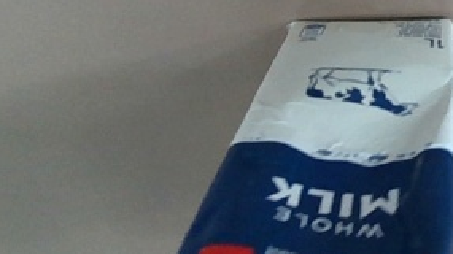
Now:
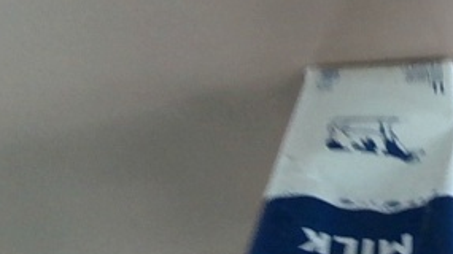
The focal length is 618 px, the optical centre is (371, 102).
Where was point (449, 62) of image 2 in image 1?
[447, 21]
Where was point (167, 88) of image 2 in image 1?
[142, 49]
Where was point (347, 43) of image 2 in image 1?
[335, 0]
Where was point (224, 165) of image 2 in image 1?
[206, 133]
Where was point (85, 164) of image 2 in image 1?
[57, 131]
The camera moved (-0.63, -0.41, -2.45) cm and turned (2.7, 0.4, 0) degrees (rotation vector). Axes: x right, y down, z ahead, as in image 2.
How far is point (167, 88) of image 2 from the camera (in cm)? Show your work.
In image 1: (142, 49)
Lens distortion: small
With the camera's turn undone = (142, 49) rotated by (-2.7, -0.4, 0) degrees = (138, 78)
Parallax in x = 138 − 167 = -29 px
Pixels from centre = 138 − 371 = -233 px
Depth = (focal length × move right − pixels from centre × move ahead) ÷ parallax = (618 × (-0.63) − (-233) × (-2.45)) ÷ (-29) = (-389.34 − 570.85) ÷ (-29) = -960.19 ÷ (-29) = 33.1 cm
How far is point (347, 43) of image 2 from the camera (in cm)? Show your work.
In image 1: (335, 0)
Lens distortion: small
With the camera's turn undone = (335, 0) rotated by (-2.7, -0.4, 0) degrees = (331, 30)
Parallax in x = 331 − 347 = -16 px
Pixels from centre = 331 − 371 = -40 px
Depth = (focal length × move right − pixels from centre × move ahead) ÷ parallax = (618 × (-0.63) − (-40) × (-2.45)) ÷ (-16) = (-389.34 − 98) ÷ (-16) = -487.34 ÷ (-16) = 30.5 cm
